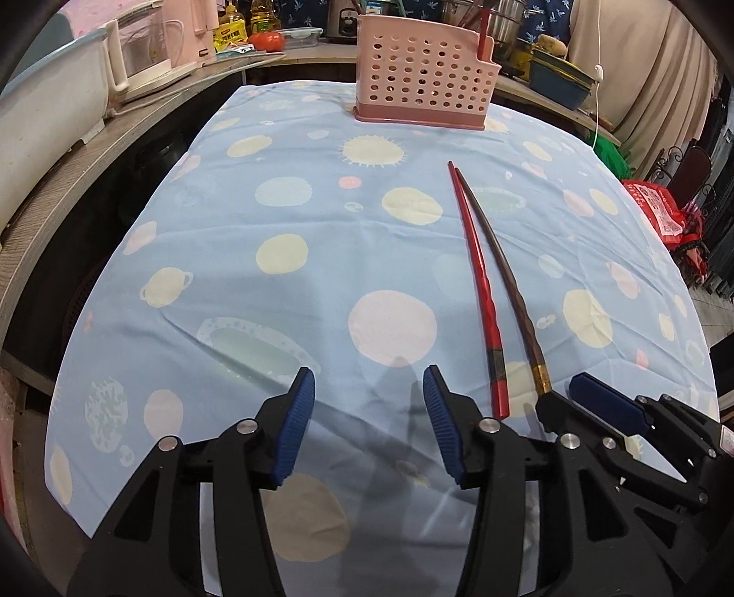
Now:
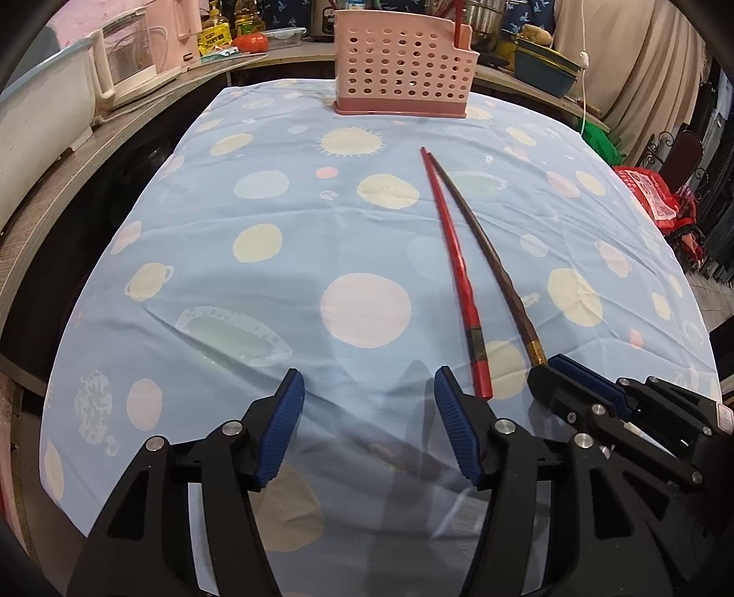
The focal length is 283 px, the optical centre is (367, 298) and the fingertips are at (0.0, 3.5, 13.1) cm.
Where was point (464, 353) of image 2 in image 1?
[485, 373]
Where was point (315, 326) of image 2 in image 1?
[344, 344]
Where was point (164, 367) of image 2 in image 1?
[184, 378]
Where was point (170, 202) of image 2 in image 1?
[186, 204]
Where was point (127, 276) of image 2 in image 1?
[142, 280]
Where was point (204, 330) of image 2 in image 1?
[228, 343]
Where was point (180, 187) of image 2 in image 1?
[197, 189]
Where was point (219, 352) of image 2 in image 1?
[245, 366]
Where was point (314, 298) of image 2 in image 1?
[342, 315]
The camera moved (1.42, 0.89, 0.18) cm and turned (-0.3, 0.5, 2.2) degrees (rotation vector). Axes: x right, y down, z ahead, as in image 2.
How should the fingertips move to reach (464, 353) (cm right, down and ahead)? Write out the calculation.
Same point in image 1: (485, 373)
Lens distortion: too large to triangulate
Depth ≈ 14.0 cm
Right of the camera ≈ 5.1 cm
Down from the camera ≈ 2.9 cm
From the fingertips = (right, down, depth) - fingertips = (5.1, 2.9, 14.0) - (0.0, 3.5, 13.1) = (5.1, -0.6, 0.9) cm
Would the fingertips close on that exact spot? no
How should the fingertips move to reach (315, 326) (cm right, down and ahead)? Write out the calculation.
Same point in image 1: (344, 344)
Lens distortion: small
Corrected for the turn = (344, 344) rotated by (0.3, -0.5, -2.2) degrees = (343, 343)
Shift in x = 343 - 315 = 28 px
Pixels from centre = 343 - 367 = -24 px
Depth = (focal length · move right - pixels from centre · move ahead) / shift = (283 · 1.42 - (-24) · 0.18) / 28 = (401.86 - (-4.32)) / 28 = 406.18 / 28 = 14.5 cm
Right of the camera = (x - centre x) · depth / focal length = (315 - 367) · 14.5 / 283 = -2.7 cm
Down from the camera = (y - centre y) · depth / focal length = (326 - 298) · 14.5 / 283 = 1.4 cm
From the fingertips = (right, down, depth) - fingertips = (-2.7, 1.4, 14.5) - (0.0, 3.5, 13.1) = (-2.7, -2.1, 1.4) cm
Would the fingertips close on that exact spot? no
